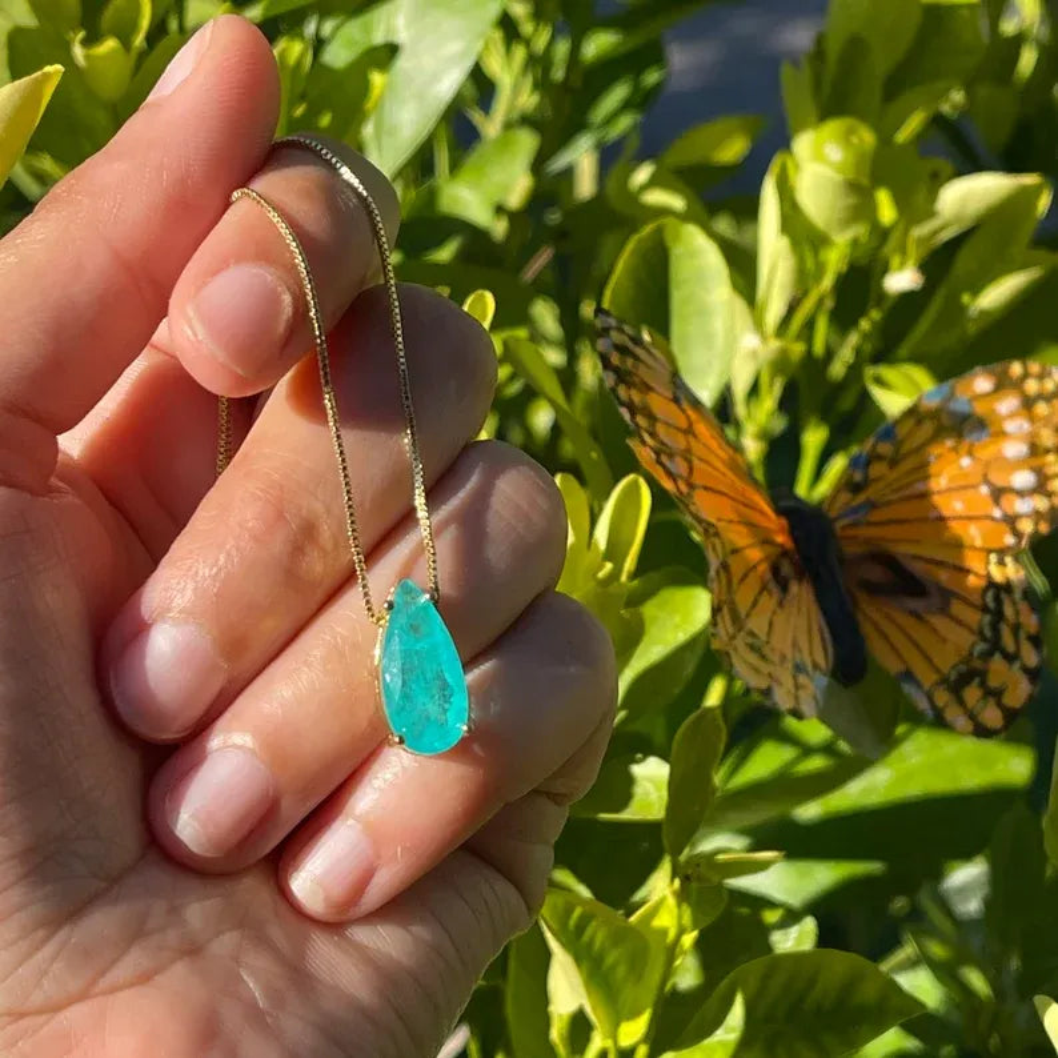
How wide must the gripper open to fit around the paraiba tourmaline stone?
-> 0.9 cm
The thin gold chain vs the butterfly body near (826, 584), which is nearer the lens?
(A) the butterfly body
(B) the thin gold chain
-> B
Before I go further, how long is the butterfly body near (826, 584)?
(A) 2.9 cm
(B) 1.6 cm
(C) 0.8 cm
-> A
